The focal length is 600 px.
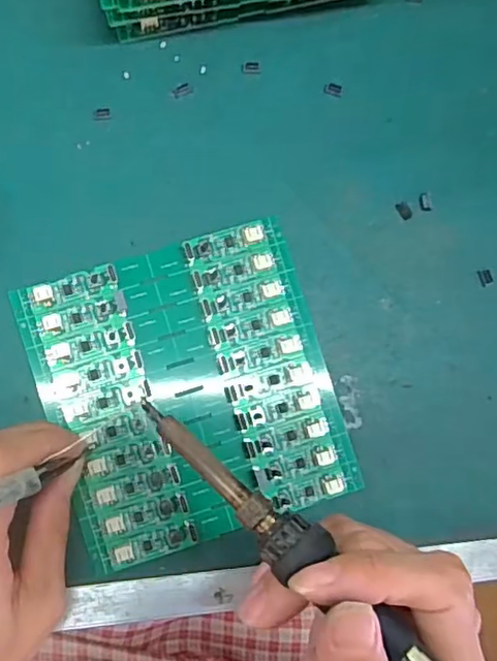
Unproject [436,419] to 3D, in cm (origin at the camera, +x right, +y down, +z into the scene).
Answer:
(9.1, 4.6, 31.2)

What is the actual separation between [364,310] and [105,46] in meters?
0.18

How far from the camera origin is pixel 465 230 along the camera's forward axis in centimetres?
33.1

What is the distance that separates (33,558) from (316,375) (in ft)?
0.51

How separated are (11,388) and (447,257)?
0.738ft

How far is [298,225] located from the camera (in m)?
0.31

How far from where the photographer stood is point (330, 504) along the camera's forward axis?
0.29 m

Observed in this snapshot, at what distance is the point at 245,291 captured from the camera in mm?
300

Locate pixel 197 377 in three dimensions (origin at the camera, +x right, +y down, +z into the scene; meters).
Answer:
(-0.026, 0.024, 0.288)

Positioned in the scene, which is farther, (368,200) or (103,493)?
(368,200)

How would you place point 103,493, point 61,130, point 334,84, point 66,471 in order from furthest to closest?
1. point 334,84
2. point 61,130
3. point 103,493
4. point 66,471

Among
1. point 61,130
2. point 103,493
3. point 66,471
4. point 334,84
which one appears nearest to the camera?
point 66,471

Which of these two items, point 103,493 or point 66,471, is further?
point 103,493

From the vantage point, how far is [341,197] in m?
0.32

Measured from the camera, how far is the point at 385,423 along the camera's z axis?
1.006 feet

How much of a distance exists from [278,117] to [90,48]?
0.10m

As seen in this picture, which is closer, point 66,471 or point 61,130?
point 66,471

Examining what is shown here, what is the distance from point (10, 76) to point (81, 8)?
1.91 inches

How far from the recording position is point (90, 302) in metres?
0.28

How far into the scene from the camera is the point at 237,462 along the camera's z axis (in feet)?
0.94

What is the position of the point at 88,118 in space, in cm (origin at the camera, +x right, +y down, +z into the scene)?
(-7.9, -10.1, 29.6)

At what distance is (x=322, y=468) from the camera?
0.29 m

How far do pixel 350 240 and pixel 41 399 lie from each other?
170 millimetres
